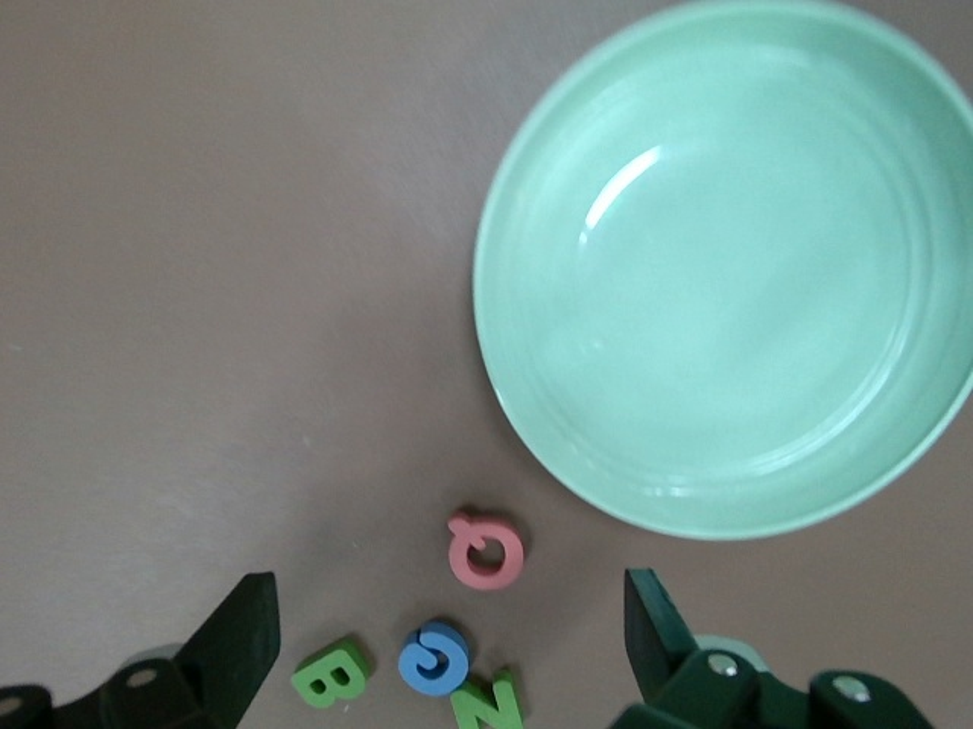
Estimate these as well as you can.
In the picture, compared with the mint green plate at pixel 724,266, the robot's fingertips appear lower.
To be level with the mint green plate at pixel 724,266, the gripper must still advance 83 millimeters.
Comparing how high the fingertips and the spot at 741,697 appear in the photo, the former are higher.
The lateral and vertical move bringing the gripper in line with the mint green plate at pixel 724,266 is 106 millimeters right and 91 millimeters up.
